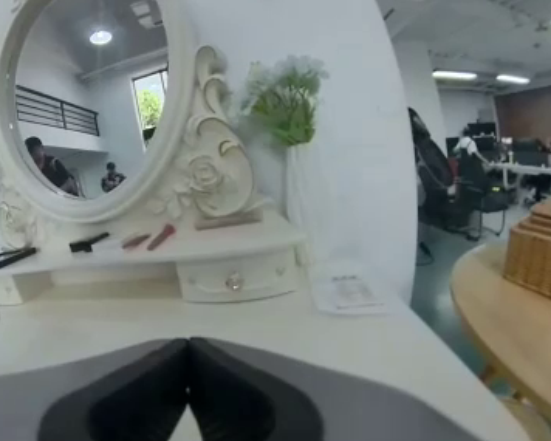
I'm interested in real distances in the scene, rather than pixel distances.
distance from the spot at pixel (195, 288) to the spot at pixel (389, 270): 42 cm.
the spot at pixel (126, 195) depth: 36 cm.
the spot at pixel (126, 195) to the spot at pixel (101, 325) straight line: 24 cm.
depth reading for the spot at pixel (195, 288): 32 cm.
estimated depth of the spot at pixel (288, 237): 32 cm.
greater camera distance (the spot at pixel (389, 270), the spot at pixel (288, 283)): The spot at pixel (389, 270).
